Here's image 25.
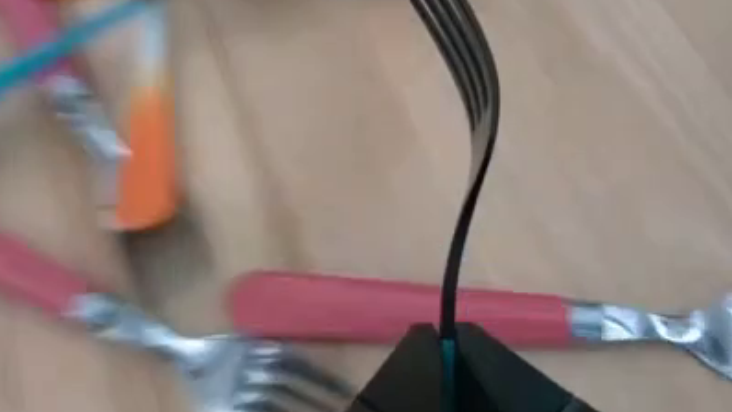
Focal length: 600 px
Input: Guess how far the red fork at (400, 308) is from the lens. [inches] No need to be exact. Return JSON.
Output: {"answer_in": 7}
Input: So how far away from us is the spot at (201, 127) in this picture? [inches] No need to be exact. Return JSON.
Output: {"answer_in": 8}
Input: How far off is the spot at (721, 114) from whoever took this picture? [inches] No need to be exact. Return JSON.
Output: {"answer_in": 7}
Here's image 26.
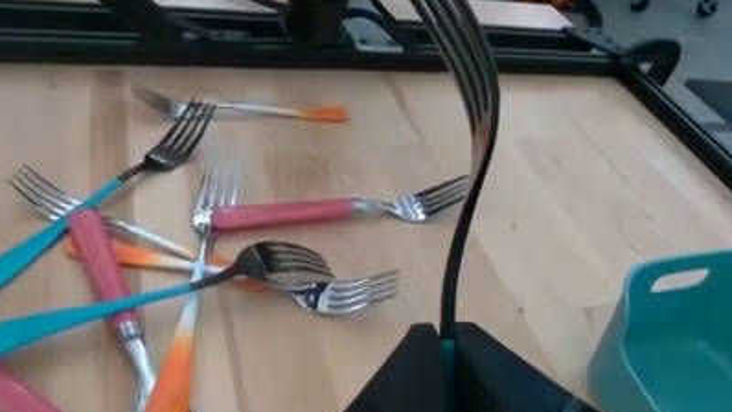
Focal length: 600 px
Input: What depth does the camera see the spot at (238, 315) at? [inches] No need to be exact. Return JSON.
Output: {"answer_in": 13}
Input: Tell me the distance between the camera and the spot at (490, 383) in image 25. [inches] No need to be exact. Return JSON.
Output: {"answer_in": 3}
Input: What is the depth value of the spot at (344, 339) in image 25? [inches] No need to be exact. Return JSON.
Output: {"answer_in": 7}
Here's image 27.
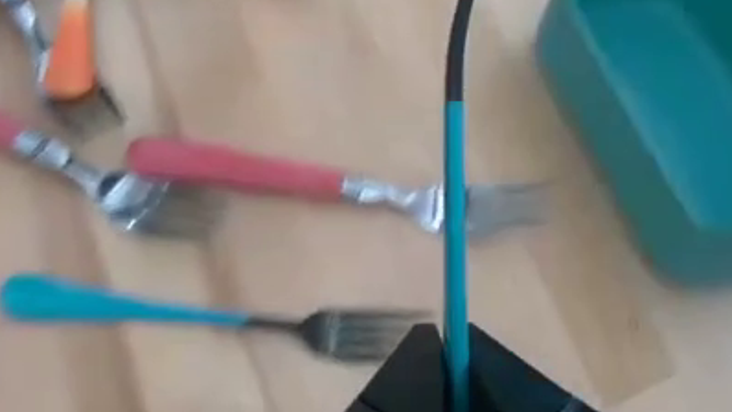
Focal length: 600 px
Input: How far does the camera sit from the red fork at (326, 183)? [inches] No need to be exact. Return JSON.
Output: {"answer_in": 11}
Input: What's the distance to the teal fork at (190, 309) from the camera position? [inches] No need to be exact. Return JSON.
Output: {"answer_in": 10}
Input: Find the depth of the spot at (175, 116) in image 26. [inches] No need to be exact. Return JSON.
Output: {"answer_in": 18}
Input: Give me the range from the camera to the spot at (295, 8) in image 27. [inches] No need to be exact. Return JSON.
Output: {"answer_in": 13}
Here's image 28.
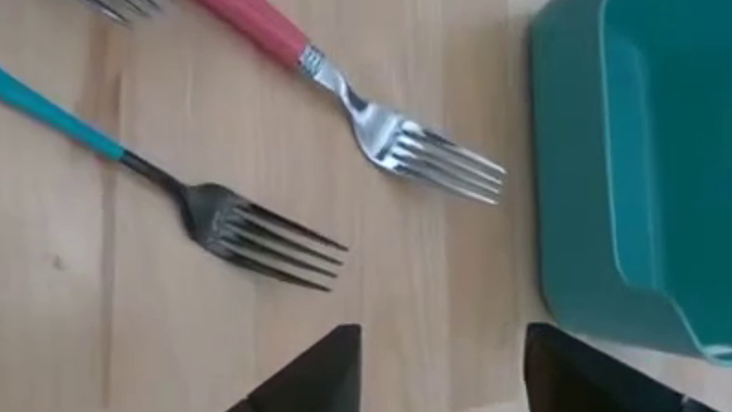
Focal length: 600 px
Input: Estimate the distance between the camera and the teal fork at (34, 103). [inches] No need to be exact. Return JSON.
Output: {"answer_in": 7}
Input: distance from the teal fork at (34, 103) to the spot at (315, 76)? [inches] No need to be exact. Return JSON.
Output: {"answer_in": 4}
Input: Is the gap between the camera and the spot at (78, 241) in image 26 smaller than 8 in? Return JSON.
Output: {"answer": false}
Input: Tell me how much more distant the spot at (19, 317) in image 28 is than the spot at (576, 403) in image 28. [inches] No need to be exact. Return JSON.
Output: {"answer_in": 3}
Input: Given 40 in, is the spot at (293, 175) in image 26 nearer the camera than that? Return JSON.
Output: {"answer": true}
